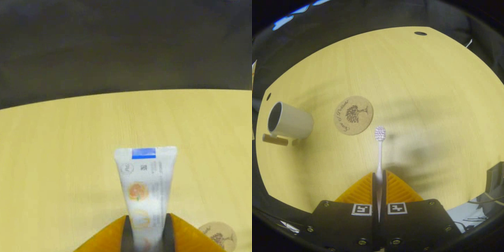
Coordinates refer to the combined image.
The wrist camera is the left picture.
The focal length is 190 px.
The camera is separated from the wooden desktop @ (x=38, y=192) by 37.6 centimetres.
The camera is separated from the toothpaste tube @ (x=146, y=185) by 11.1 centimetres.
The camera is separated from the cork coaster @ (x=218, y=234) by 26.9 centimetres.
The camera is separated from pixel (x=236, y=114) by 55.2 centimetres.
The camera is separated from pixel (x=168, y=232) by 10.6 centimetres.
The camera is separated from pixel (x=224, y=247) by 24.6 centimetres.
